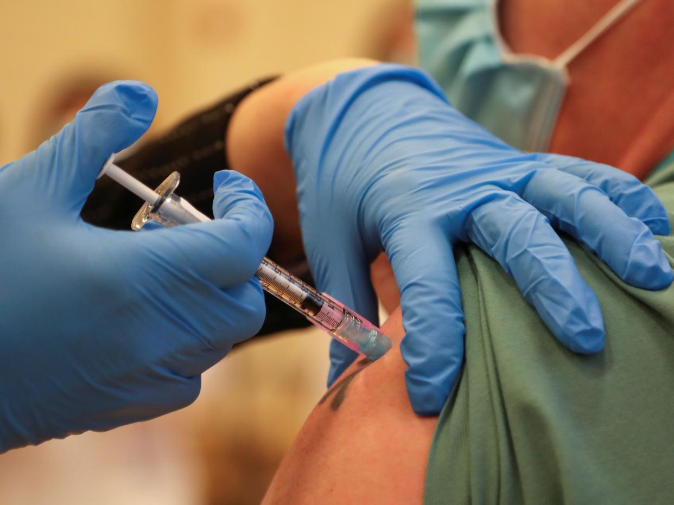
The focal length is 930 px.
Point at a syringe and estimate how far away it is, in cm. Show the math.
Pixel: (266, 271)
Opposite edges: (105, 164), (387, 350)
Size in the image = √((387 - 105)² + (350 - 164)²) = 338 px
Physical size ≈ 11.0 cm
Distance = focal length · physical size / size in the image = 930 · 11.0 / 338 = 30.3 cm
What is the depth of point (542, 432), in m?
0.257
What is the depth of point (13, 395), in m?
0.267
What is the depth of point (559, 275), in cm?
27.3
